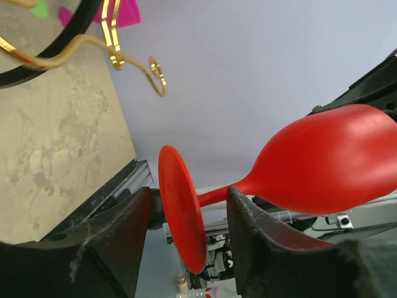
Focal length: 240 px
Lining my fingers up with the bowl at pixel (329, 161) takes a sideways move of 93 millimetres right.
